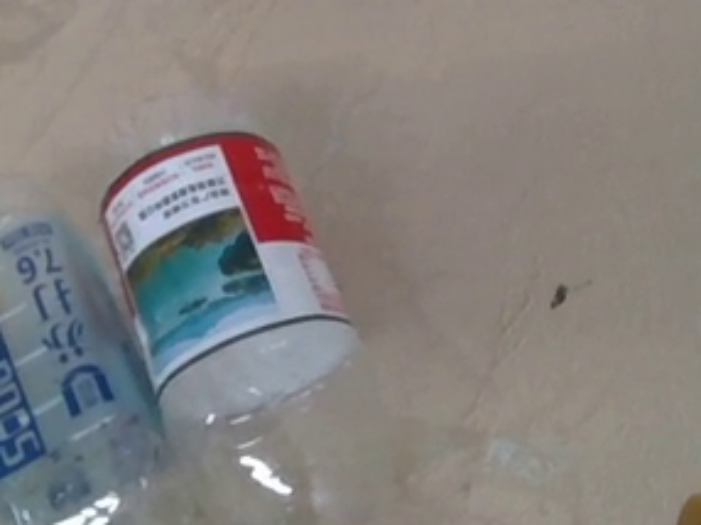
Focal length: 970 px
- Determine whether pixel (354, 511) is located at a distance greater than 16 centimetres from the camera. (Y/N)
- Y.
- Distance of pixel (550, 126) from the lens? Tell me briefly.
- Estimated at 35.2 centimetres.
- Range to pixel (64, 172)? Tell me briefly.
- Somewhere near 37.5 centimetres.
- What's the camera depth reading for pixel (285, 496)? Tell me briefly.
- Roughly 26.1 centimetres.
- Work out how far pixel (150, 256) is from the camera's viewpoint. Tell me briefly.
- 27.6 centimetres.
- what's the real distance pixel (447, 273) to pixel (150, 256)
Tell me briefly.
- Just about 10.5 centimetres.
- I'd like to know which is nearer the camera: pixel (104, 35) or pixel (447, 273). Answer in a sentence.
- Pixel (447, 273) is nearer the lens.
